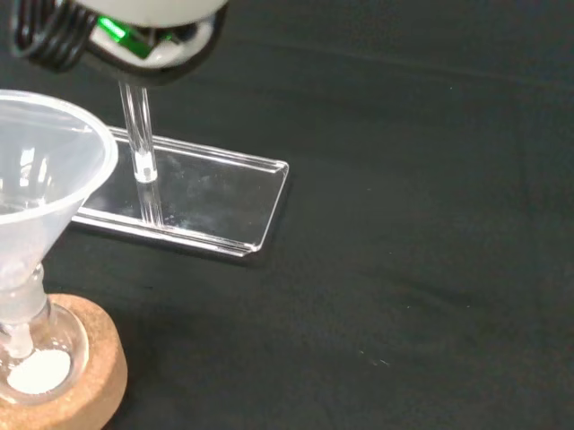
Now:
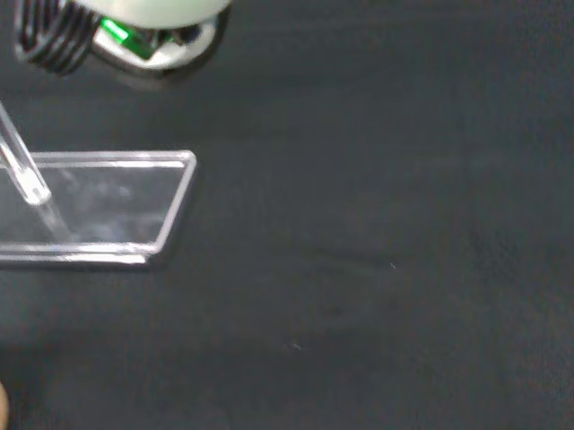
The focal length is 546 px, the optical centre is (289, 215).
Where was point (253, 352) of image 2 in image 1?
[344, 359]
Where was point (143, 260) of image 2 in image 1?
[241, 254]
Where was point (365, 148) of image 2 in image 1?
[445, 192]
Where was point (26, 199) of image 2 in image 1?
[136, 176]
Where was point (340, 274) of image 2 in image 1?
[421, 305]
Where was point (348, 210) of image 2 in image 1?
[429, 247]
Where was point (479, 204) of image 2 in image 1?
[546, 266]
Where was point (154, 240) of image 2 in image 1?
[253, 239]
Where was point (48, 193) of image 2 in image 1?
[156, 175]
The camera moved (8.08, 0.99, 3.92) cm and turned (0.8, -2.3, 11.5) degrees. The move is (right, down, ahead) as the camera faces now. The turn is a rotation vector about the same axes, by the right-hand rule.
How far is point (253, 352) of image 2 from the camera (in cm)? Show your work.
Match in image 1: (344, 359)
Lens distortion: small
Without the rotation = (344, 359) rotated by (-0.8, 2.3, -11.5) degrees = (395, 352)
Parallax in x = 395 - 253 = 142 px
Pixels from centre = 395 - 289 = 106 px
Depth = (focal length * move right - pixels from centre * move ahead) / parallax = (546 * 8.08 - 106 * 3.92) / 142 = (4411.68 - 415.52) / 142 = 3996.16 / 142 = 28.1 cm
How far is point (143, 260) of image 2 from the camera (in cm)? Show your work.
Match in image 1: (241, 254)
Lens distortion: small
Without the rotation = (241, 254) rotated by (-0.8, 2.3, -11.5) degrees = (272, 268)
Parallax in x = 272 - 143 = 129 px
Pixels from centre = 272 - 289 = -17 px
Depth = (focal length * move right - pixels from centre * move ahead) / parallax = (546 * 8.08 - (-17) * 3.92) / 129 = (4411.68 - (-66.64)) / 129 = 4478.32 / 129 = 34.7 cm
